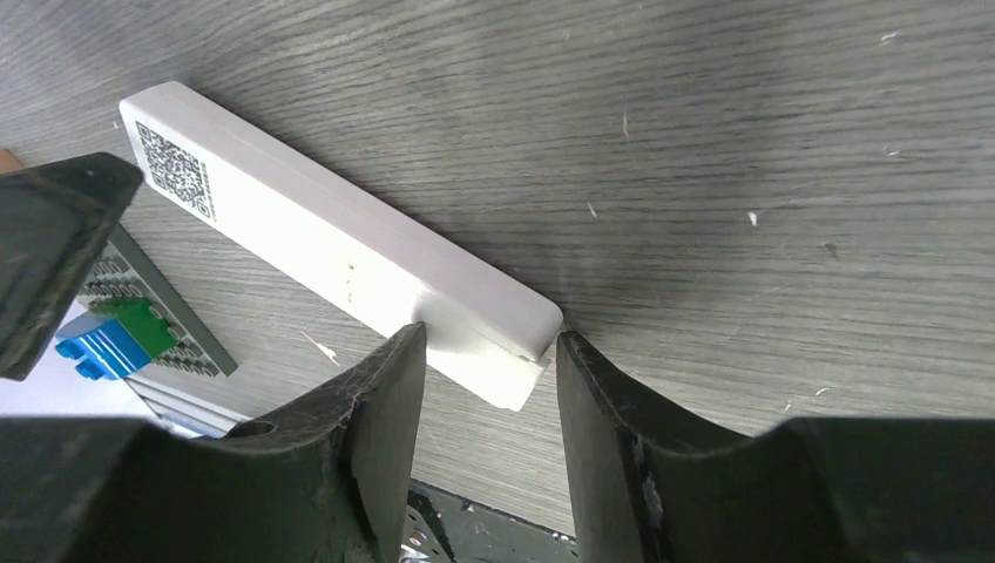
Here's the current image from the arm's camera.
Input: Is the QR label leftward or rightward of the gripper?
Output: left
